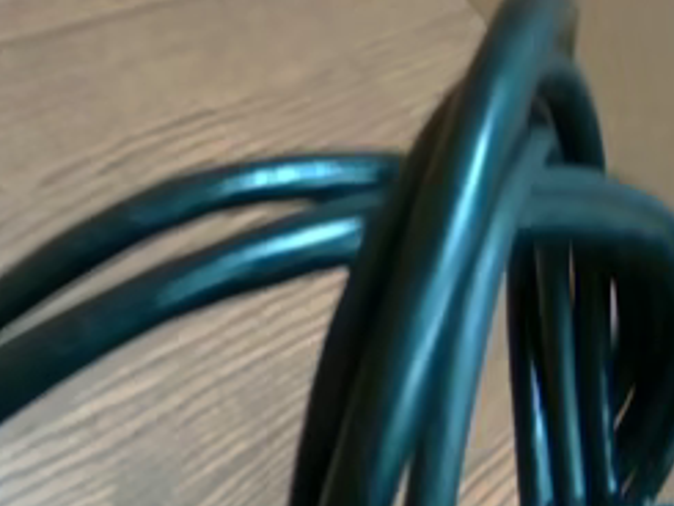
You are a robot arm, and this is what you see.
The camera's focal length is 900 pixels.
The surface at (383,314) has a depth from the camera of 7 cm.
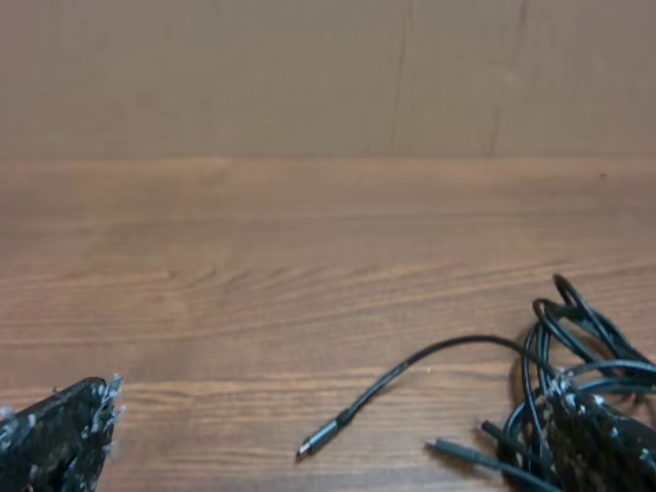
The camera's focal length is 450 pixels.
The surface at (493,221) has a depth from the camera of 48 cm.
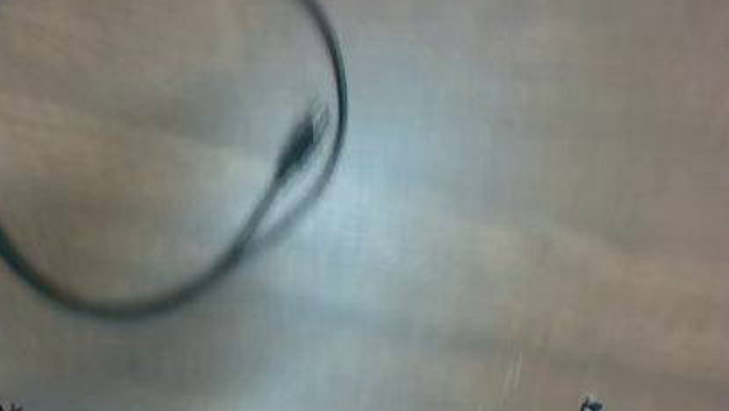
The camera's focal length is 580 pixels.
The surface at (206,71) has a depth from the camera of 31 cm.
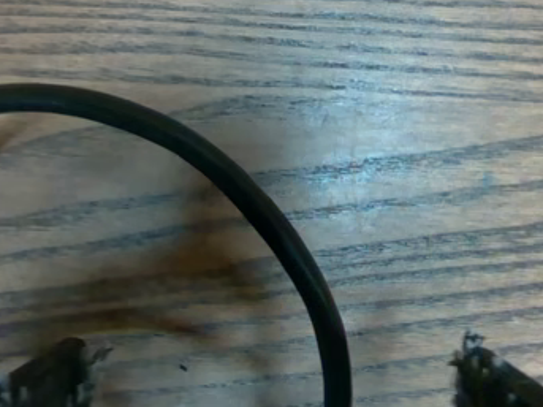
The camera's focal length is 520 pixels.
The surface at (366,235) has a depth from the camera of 13 cm.
